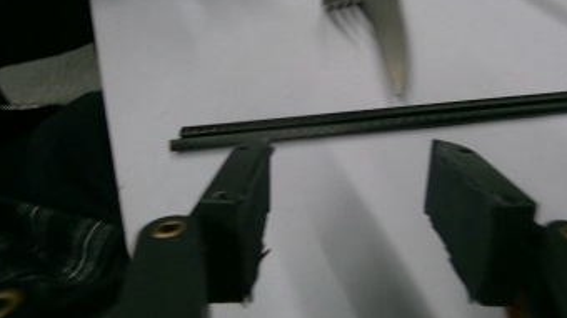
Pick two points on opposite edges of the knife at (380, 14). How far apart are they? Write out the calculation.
Actual span: about 1.7 cm
Opposite edges: (369, 18), (399, 8)
Span in pixels = sqrt((399 - 369)^2 + (18 - 8)^2) = 32 px
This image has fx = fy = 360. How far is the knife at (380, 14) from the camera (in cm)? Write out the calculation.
Depth = focal length * actual span / span in pixels = 360 * 1.7 / 32 = 19.1 cm
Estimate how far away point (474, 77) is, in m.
0.17
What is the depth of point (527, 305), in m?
0.07
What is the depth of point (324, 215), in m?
0.14
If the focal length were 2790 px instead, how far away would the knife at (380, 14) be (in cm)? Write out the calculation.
Depth = focal length * actual span / span in pixels = 2790 * 1.7 / 32 = 148.2 cm
